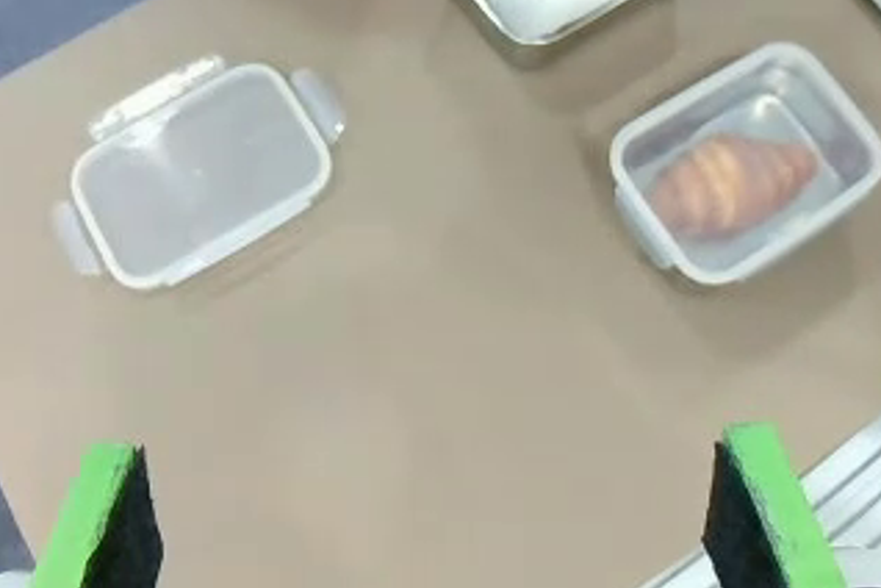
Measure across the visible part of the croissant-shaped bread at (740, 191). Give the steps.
Real size ≈ 7.4 cm
Endpoints: (704, 143), (762, 220)
Size in pixels = √((762 - 704)² + (220 - 143)²) = 96 px
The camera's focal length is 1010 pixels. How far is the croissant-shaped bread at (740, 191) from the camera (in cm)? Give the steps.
Distance = focal length × real size / size in pixels = 1010 × 7.4 / 96 = 77.9 cm
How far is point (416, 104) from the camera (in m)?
0.778
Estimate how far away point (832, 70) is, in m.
0.788
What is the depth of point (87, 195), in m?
0.744
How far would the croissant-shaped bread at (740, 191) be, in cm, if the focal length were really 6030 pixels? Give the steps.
Distance = focal length × real size / size in pixels = 6030 × 7.4 / 96 = 464.8 cm
